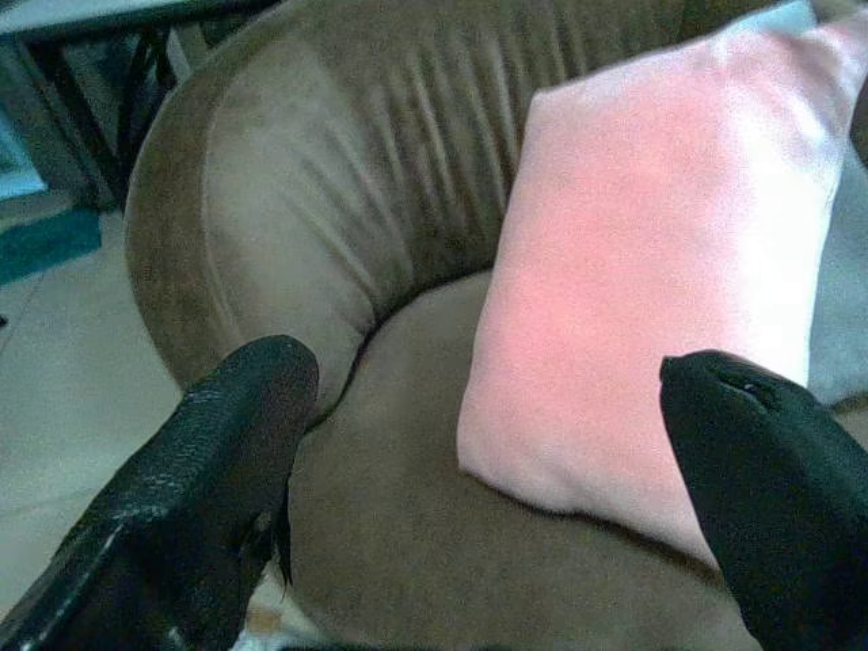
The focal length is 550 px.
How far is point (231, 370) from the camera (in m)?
0.08
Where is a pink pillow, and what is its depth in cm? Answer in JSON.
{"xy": [667, 223], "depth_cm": 39.9}
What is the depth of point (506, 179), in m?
0.70
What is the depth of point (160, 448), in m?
0.07
